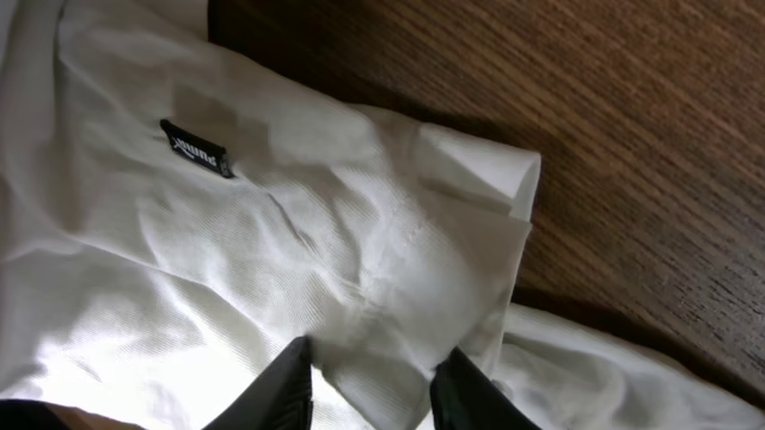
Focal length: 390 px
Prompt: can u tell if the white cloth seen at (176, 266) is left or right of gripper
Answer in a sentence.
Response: To reach the white cloth seen at (176, 266), the hand has to go left.

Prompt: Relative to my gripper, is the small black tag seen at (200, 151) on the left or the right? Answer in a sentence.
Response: To reach the small black tag seen at (200, 151), the hand has to go left.

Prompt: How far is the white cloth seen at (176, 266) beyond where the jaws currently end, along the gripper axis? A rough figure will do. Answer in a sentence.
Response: Depth-wise, along the approach, the white cloth seen at (176, 266) lies in front of the fingers by 2 cm.

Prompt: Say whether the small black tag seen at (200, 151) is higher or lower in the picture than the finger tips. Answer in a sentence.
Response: In the picture, the small black tag seen at (200, 151) appears higher than the finger tips.

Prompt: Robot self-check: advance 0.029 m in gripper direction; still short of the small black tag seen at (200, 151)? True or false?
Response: false

